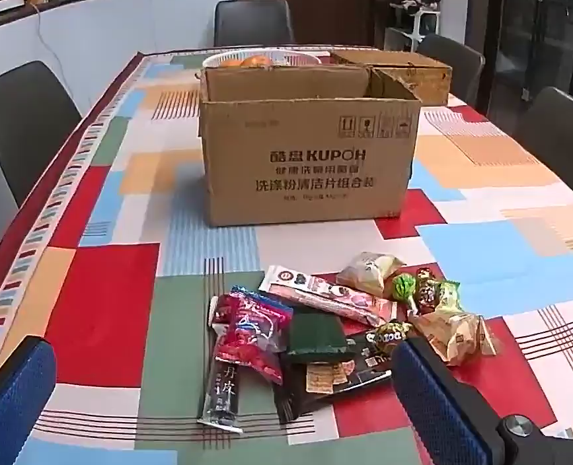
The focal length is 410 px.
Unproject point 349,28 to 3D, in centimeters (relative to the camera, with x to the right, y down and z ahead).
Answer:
(47.7, -139.0, 252.8)

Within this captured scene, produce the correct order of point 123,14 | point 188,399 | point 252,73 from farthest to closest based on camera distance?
point 123,14 > point 252,73 > point 188,399

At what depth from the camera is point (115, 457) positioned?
0.775 ft

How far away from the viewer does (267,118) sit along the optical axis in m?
0.38

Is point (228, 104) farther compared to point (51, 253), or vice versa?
point (51, 253)

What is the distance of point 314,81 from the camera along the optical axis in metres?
0.51

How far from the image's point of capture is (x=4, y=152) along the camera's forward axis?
2.469ft

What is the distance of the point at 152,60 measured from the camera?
1.17m

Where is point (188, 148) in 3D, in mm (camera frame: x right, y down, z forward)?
(-155, -134, 625)

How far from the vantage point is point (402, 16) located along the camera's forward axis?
2188 millimetres

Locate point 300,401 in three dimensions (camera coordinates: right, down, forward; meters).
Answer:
(0.013, 0.121, 0.275)

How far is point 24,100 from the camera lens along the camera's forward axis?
84.0cm

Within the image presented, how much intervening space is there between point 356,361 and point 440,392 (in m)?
0.22

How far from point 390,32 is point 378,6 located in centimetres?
18.5

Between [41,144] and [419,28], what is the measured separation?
216.1cm

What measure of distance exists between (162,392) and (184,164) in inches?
14.83

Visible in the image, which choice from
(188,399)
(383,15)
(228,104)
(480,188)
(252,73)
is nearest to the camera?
(188,399)

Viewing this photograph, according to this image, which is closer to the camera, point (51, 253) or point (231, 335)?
point (231, 335)

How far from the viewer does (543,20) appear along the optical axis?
1410 millimetres

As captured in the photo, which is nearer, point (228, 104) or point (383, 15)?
point (228, 104)

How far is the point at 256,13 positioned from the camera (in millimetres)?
1762

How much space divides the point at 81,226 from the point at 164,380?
9.93 inches

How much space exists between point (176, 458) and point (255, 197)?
27.8cm
